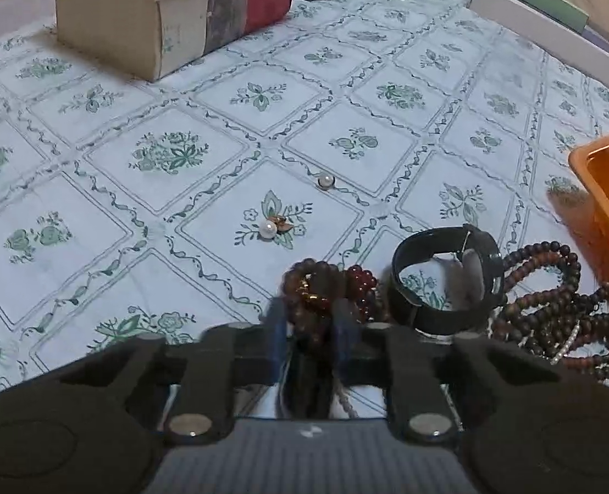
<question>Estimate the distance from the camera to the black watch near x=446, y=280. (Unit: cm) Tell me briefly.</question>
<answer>That's 22.2 cm.</answer>
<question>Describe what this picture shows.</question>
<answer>A black gripper reaches over a white cloth with a green floral pattern, on which lie beaded jewellery, a black wristband, small pearl-like pieces, a box-like object and part of an orange container.</answer>
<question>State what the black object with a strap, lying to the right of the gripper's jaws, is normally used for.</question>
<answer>Wearing on the wrist</answer>
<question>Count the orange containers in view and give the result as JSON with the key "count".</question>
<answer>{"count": 1}</answer>
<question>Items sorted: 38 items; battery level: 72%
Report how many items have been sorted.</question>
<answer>38 items</answer>
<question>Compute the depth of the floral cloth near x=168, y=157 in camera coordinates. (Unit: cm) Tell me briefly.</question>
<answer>The depth is 24.2 cm.</answer>
